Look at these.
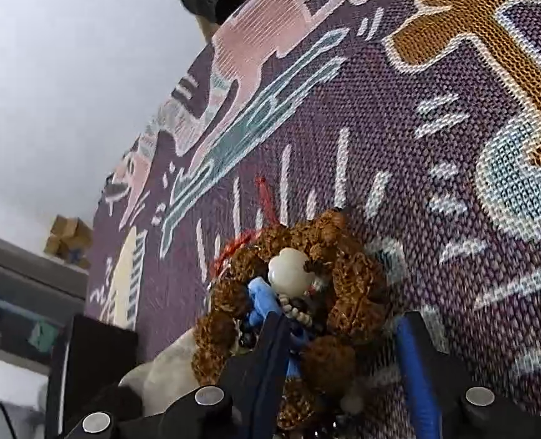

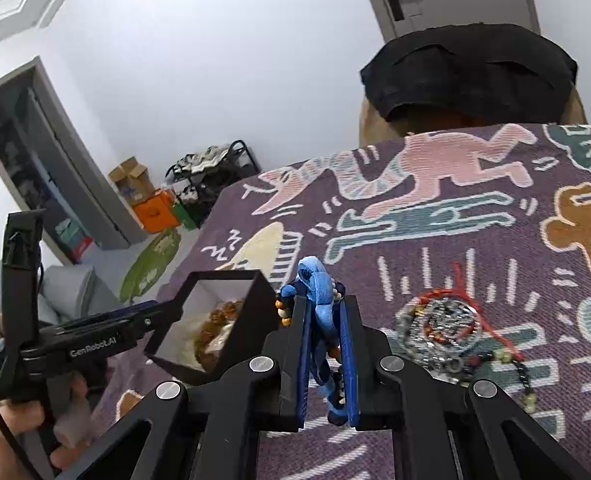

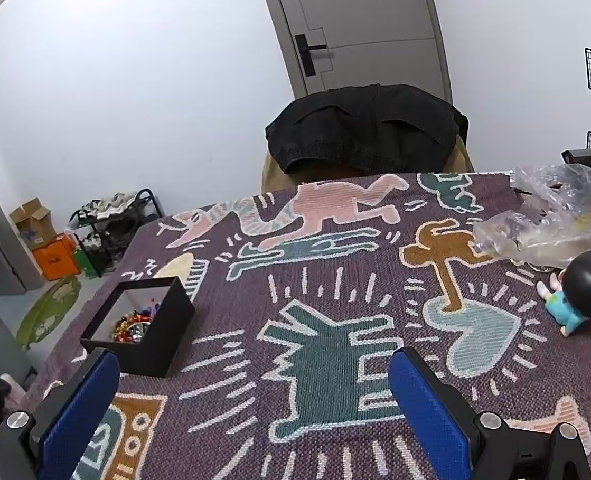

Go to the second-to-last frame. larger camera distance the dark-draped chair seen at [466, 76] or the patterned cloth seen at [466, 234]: The dark-draped chair.
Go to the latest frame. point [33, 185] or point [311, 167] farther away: Point [33, 185].
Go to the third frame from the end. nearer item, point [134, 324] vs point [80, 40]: Point [134, 324].
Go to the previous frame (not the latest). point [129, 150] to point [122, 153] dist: 0.108 m.
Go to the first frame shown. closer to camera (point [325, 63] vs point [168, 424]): Point [168, 424].
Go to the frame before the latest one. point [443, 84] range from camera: 0.497 m.
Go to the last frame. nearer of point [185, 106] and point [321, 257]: Point [321, 257].
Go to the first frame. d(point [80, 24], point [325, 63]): 1.701 m.
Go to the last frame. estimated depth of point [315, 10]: 1.382 m.
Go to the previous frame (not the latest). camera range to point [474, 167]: 0.359 m.
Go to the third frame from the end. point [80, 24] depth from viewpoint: 1.434 m.
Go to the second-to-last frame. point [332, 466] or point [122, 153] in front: Point [332, 466].
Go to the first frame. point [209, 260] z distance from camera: 0.252 m.
